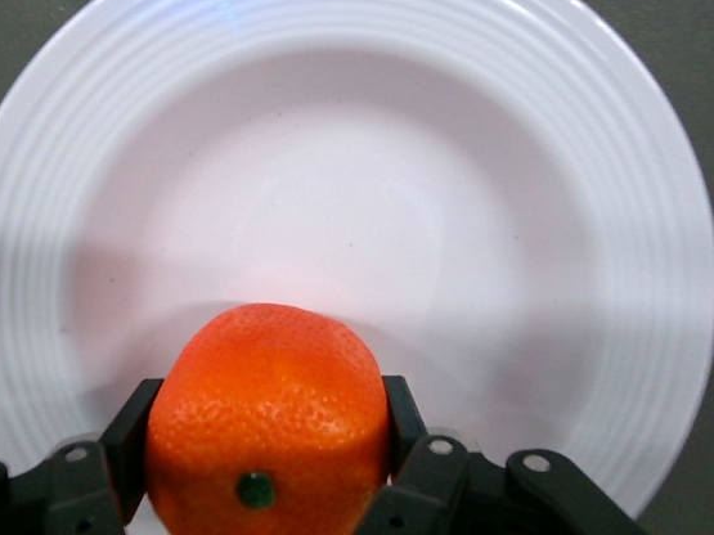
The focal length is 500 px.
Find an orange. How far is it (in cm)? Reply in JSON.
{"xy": [268, 414], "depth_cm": 11.0}
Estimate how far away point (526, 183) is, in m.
0.154
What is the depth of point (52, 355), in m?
0.152
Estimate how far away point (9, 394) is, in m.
0.149
